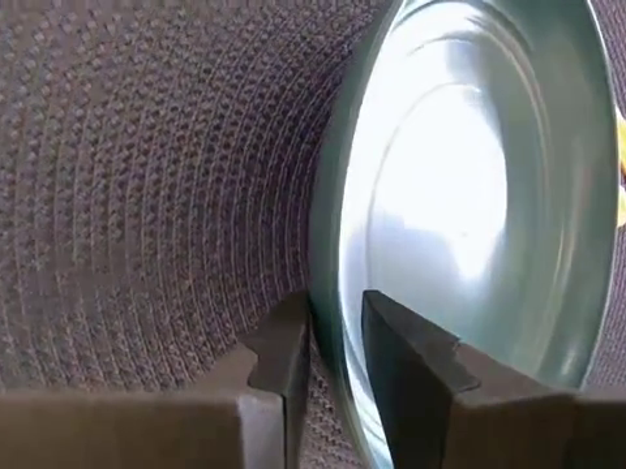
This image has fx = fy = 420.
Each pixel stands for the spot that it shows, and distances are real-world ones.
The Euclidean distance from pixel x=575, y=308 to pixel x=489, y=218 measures 6.4cm.
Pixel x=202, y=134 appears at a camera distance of 14.8cm.
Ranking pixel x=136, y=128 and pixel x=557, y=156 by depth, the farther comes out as pixel x=557, y=156.
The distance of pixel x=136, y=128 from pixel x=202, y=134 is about 2.2cm.
